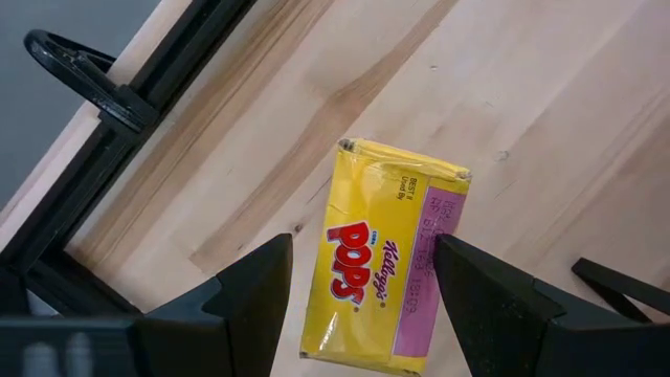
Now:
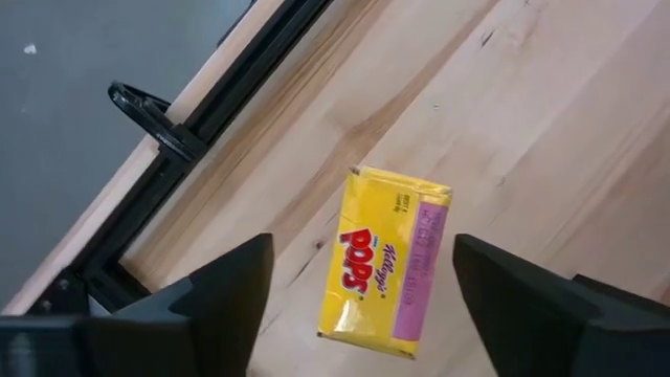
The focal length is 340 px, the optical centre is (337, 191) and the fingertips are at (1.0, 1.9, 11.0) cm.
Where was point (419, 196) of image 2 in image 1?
[428, 180]
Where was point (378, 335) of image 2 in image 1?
[376, 353]
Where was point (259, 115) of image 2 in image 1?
[225, 74]
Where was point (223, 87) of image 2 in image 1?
[179, 36]
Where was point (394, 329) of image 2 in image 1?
[395, 344]
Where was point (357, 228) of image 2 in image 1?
[350, 222]
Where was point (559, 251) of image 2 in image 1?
[563, 233]
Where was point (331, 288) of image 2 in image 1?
[317, 300]
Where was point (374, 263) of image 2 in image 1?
[372, 265]
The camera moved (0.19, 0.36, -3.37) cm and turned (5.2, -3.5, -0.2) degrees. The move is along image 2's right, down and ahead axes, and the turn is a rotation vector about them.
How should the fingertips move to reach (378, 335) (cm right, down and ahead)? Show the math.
Match in image 1: (376, 353)
Lens distortion: small
Without the rotation = (376, 353) rotated by (-5.2, 3.5, 0.2) degrees = (399, 395)
Shift in y = 395 - 335 = 60 px
Pixels from centre = 395 - 191 = 204 px
Depth = (focal length × move down - pixels from centre × move ahead) / shift = (340 × 0.36 - 204 × (-3.37)) / 60 = (122.4 - (-687.48)) / 60 = 809.88 / 60 = 13.5 cm
Right of the camera = (x - centre x) × depth / focal length = (378 - 337) × 13.5 / 340 = 1.6 cm
Down from the camera = (y - centre y) × depth / focal length = (335 - 191) × 13.5 / 340 = 5.7 cm
Offset = (right, down, depth) - fingertips = (1.6, 5.7, 13.5) - (1.0, 1.9, 11.0) = (0.6, 3.8, 2.5) cm
Would the fingertips close on that exact spot? no
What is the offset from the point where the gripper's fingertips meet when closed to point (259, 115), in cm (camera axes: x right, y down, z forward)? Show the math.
Match in image 1: (225, 74)
Lens distortion: small
Without the rotation = (225, 74) rotated by (-5.2, 3.5, 0.2) degrees = (251, 109)
Shift in x = 251 - 259 = -8 px, too small to triangulate
Estimated depth ≈ 26.1 cm
Right of the camera = (x - centre x) × depth / focal length = (259 - 337) × 26.1 / 340 = -6.0 cm
Down from the camera = (y - centre y) × depth / focal length = (115 - 191) × 26.1 / 340 = -5.8 cm
Offset = (right, down, depth) - fingertips = (-6.0, -5.8, 26.1) - (1.0, 1.9, 11.0) = (-7.0, -7.7, 15.1) cm
Would the fingertips close on that exact spot? no
